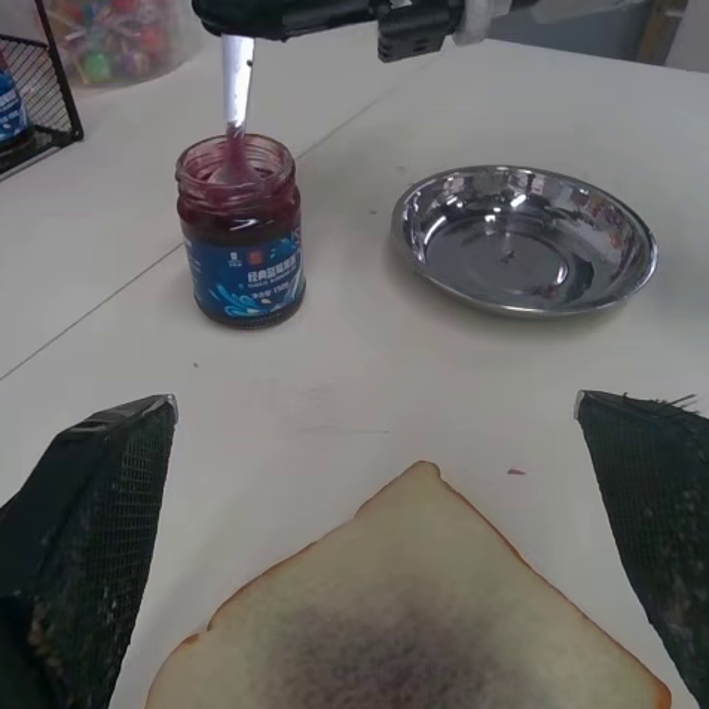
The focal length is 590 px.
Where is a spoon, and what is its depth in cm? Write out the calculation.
Position in the image: (235, 83)
Opposite edges: (238, 183), (241, 38)
Size in pixels = sqrt((241 - 238)^2 + (183 - 38)^2) = 145 px
Actual size: about 6.1 cm
Depth = focal length * actual size / size in pixels = 590 * 6.1 / 145 = 24.8 cm
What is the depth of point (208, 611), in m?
0.195
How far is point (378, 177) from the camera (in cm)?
40.1
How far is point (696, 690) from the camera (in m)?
0.070
